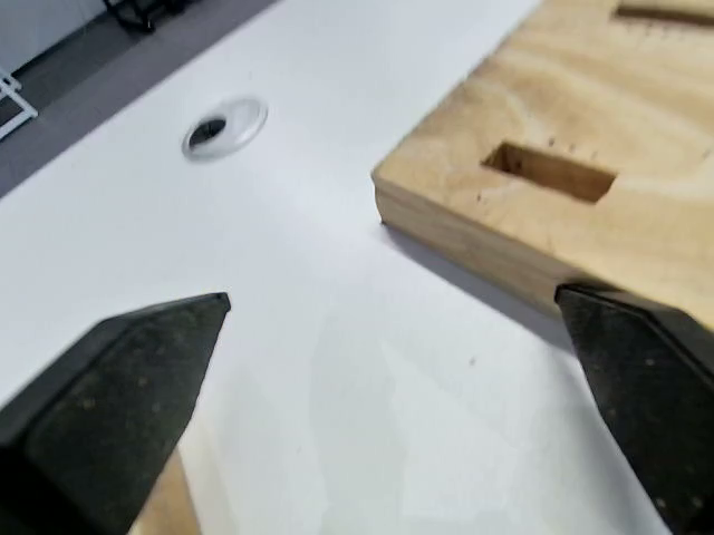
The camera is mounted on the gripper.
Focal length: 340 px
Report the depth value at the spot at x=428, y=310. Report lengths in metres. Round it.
0.12
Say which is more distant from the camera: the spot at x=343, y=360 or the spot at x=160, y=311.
spot at x=343, y=360
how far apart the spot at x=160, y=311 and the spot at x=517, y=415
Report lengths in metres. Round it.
0.10
